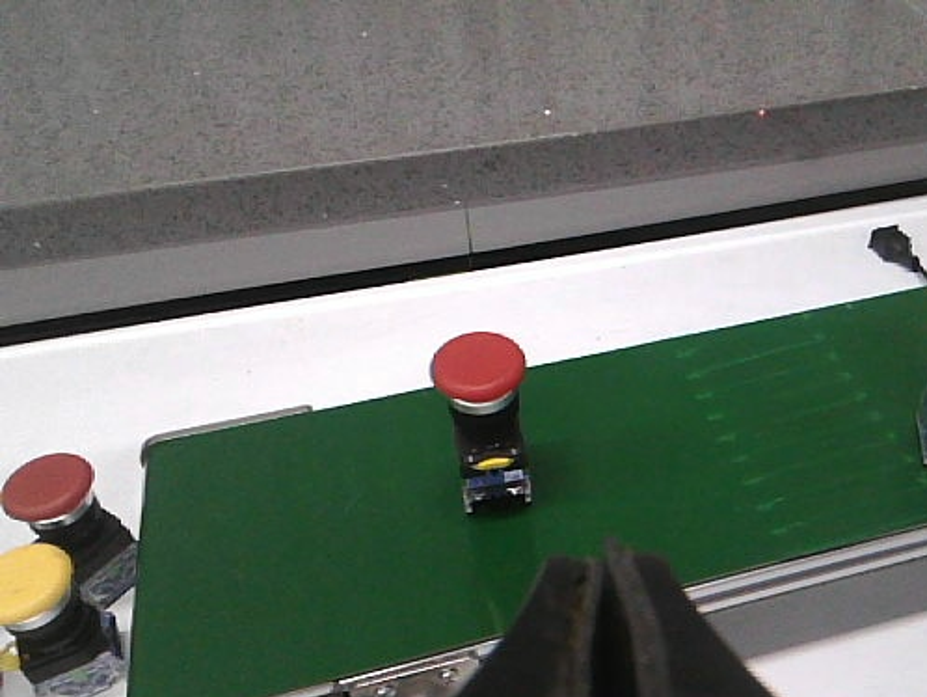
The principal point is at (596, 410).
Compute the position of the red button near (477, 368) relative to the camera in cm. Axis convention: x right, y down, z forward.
(-4.7, -1.6, 36.0)
